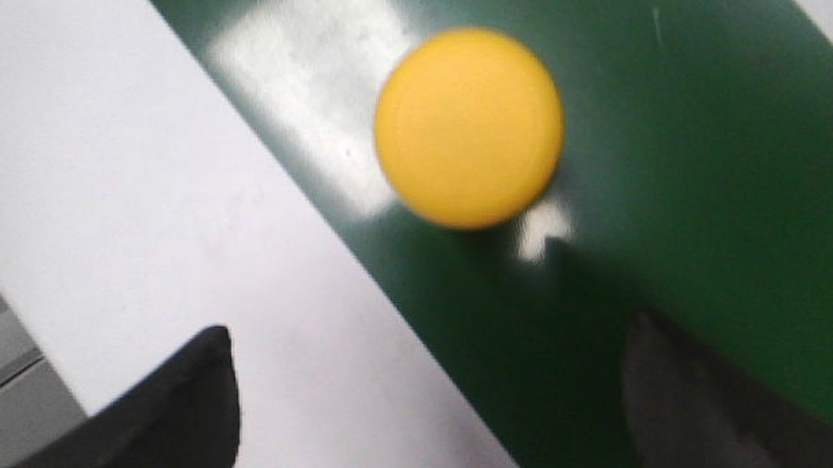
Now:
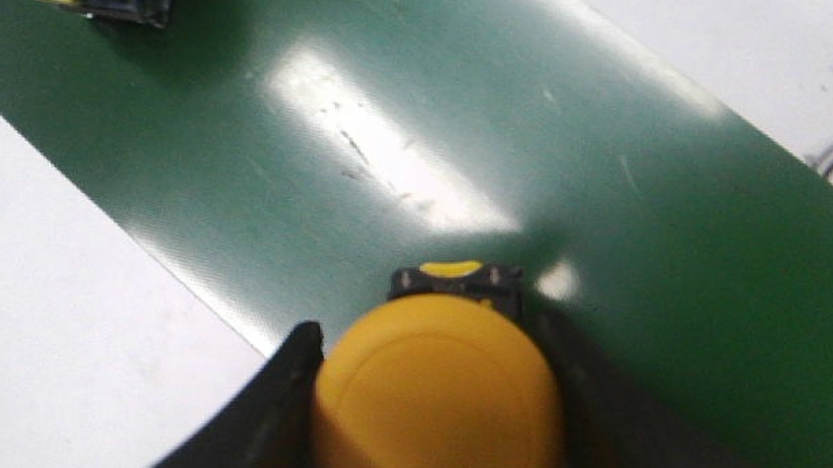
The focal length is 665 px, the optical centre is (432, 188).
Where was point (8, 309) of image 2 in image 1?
[77, 166]
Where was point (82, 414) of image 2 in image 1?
[141, 280]
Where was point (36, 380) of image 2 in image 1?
[98, 240]
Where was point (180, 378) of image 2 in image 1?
[242, 263]
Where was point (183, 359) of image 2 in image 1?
[248, 245]
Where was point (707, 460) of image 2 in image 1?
on the gripper
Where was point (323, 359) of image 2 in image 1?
on the gripper
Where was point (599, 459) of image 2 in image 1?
on the gripper
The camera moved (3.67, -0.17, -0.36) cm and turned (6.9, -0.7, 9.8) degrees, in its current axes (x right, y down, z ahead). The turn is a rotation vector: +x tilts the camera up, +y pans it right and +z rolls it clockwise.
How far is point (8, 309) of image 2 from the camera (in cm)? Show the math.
Same point in image 1: (77, 166)
Lens distortion: small
Without the rotation = (77, 166) rotated by (-6.9, 0.7, -9.8) degrees = (93, 306)
Disparity in x = 93 - 8 = 85 px
Pixels from centre = 93 - 432 = -339 px
Depth = (focal length * move right - pixels from centre * move ahead) / disparity = (665 * 3.67 - (-339) * (-0.36)) / 85 = (2440.55 - 122.04) / 85 = 2318.51 / 85 = 27.3 cm
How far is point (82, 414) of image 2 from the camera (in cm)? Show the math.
Same point in image 1: (141, 280)
Lens distortion: small
Without the rotation = (141, 280) rotated by (-6.9, 0.7, -9.8) degrees = (170, 412)
Disparity in x = 170 - 82 = 88 px
Pixels from centre = 170 - 432 = -262 px
Depth = (focal length * move right - pixels from centre * move ahead) / disparity = (665 * 3.67 - (-262) * (-0.36)) / 88 = (2440.55 - 94.32) / 88 = 2346.23 / 88 = 26.7 cm
